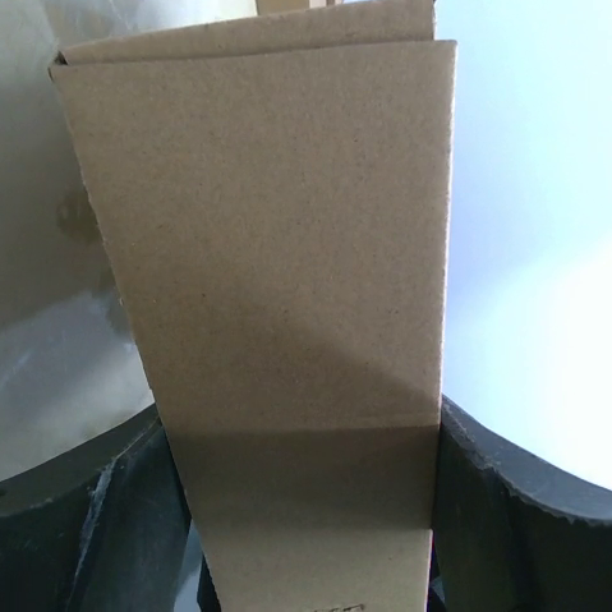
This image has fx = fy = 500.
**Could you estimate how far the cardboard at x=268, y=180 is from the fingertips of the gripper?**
about 0.081 metres

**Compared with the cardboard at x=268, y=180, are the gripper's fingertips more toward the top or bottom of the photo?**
bottom

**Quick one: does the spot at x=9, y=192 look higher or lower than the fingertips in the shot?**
higher

